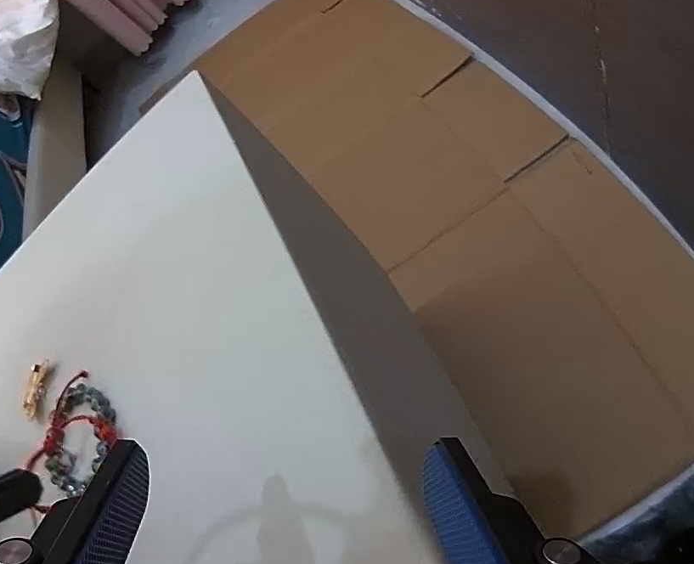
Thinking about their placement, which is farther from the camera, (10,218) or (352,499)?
(10,218)

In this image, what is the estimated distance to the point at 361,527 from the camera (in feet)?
0.535

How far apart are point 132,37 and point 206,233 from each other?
138.6 cm

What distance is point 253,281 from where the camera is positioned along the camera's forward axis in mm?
235

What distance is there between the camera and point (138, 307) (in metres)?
0.271

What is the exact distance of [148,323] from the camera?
0.262m

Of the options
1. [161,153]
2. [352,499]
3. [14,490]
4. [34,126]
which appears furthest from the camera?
[34,126]

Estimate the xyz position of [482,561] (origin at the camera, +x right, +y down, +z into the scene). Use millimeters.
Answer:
(24, 47, 79)

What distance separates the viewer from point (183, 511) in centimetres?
20.0

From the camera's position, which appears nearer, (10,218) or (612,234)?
(612,234)

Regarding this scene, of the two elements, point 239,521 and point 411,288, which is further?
point 411,288

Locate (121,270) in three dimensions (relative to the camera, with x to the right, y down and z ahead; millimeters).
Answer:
(-135, -8, 295)

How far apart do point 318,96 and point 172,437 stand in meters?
0.897

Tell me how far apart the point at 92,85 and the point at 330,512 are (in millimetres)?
1801

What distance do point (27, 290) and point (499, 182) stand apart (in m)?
0.618

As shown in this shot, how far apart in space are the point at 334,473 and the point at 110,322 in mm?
173

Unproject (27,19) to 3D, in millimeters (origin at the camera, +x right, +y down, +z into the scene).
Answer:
(-807, -714, 1064)

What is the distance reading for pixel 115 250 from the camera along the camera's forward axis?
0.307 meters

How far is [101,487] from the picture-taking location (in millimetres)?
84

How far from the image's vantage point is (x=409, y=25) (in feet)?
3.197

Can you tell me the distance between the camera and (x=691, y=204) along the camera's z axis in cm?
51.1

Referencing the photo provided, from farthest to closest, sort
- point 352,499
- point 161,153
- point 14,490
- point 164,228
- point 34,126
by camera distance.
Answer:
point 34,126 → point 161,153 → point 164,228 → point 14,490 → point 352,499

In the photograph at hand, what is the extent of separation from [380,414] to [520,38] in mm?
684
